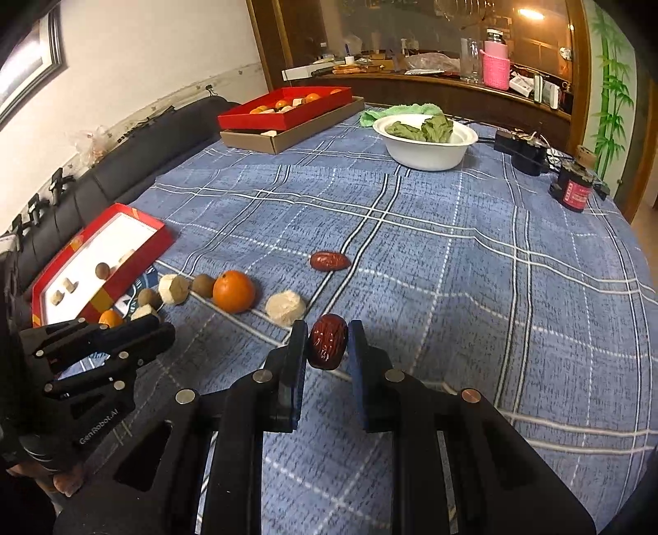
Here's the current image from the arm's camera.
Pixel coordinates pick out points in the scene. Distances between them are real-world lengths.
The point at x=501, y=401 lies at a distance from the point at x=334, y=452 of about 4.3 inches.
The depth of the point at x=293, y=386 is 2.8 inches.
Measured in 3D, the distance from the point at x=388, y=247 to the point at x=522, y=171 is 11.6 inches.
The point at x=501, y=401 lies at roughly 4.5 inches from the camera.
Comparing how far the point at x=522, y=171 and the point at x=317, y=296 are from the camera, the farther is the point at x=522, y=171.
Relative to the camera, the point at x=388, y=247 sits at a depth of 8.7 inches.
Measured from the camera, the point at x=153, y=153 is 37.9 inches away.
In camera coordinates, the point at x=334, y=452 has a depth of 4.6 inches.
